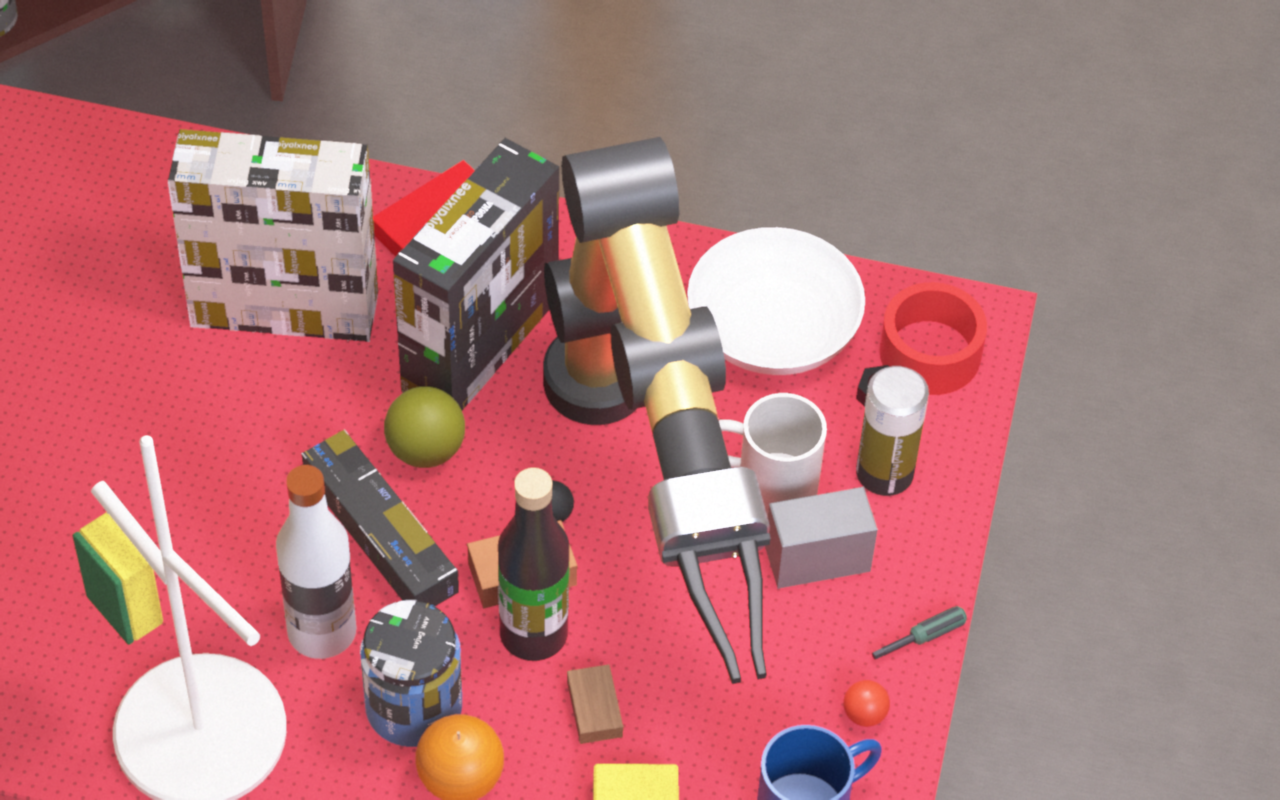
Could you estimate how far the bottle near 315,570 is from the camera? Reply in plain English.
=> The bottle near 315,570 sits 249 centimeters from the camera.
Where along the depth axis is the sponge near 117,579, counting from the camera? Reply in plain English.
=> The camera depth at the sponge near 117,579 is 237 centimeters.
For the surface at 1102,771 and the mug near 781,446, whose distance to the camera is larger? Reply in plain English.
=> Of the pair the surface at 1102,771 and the mug near 781,446, the one farther out is the surface at 1102,771.
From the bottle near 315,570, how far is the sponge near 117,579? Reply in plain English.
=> As the crow flies, the bottle near 315,570 to the sponge near 117,579 is 19 centimeters.
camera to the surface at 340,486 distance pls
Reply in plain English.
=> Looking through the camera, the surface at 340,486 is about 266 centimeters away.
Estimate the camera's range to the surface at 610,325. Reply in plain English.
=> The surface at 610,325 sits 264 centimeters from the camera.
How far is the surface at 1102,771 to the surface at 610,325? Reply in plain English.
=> The straight-line distance between the surface at 1102,771 and the surface at 610,325 is 93 centimeters.
